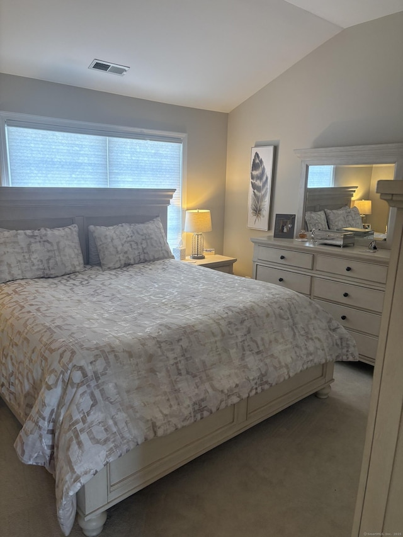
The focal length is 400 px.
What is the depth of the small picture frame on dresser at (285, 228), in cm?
399.0
